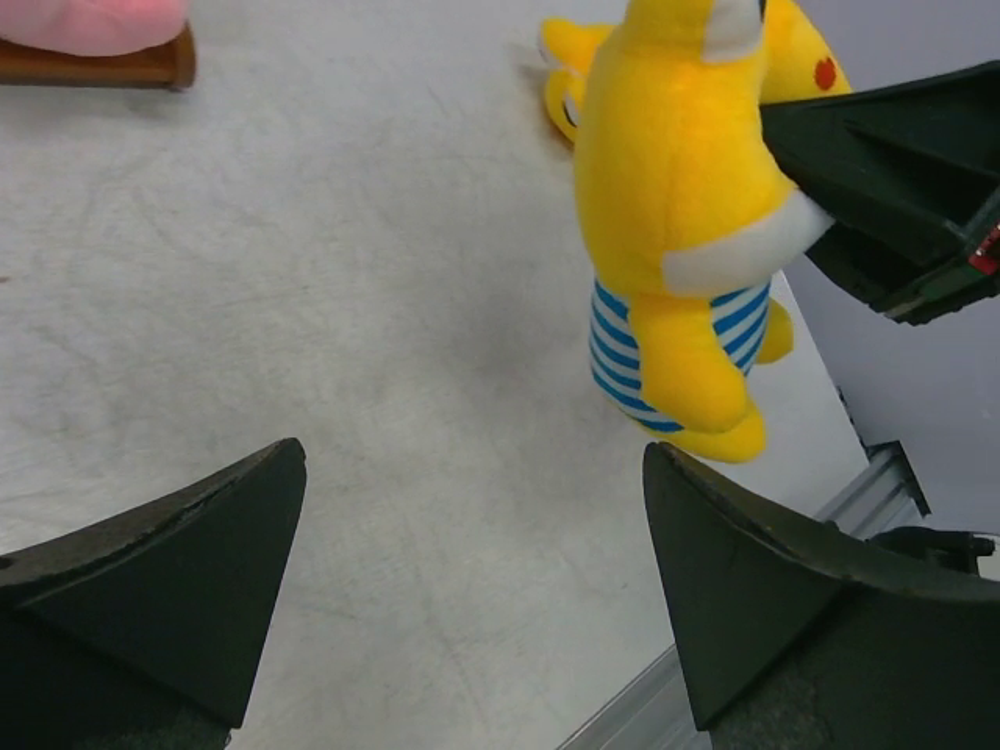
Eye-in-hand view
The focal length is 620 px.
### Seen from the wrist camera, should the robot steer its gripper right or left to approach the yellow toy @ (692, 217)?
Right.

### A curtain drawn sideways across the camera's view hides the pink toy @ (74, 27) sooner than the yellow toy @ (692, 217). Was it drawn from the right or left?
Left.

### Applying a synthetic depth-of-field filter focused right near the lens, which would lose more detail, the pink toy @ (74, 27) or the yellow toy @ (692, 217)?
The pink toy.

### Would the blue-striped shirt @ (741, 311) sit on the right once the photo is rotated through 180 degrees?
No.

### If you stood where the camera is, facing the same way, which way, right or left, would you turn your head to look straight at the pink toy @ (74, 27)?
Left.

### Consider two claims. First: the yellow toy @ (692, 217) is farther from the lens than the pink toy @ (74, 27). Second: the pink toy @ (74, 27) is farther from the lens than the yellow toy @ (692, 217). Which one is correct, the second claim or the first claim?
The second claim.

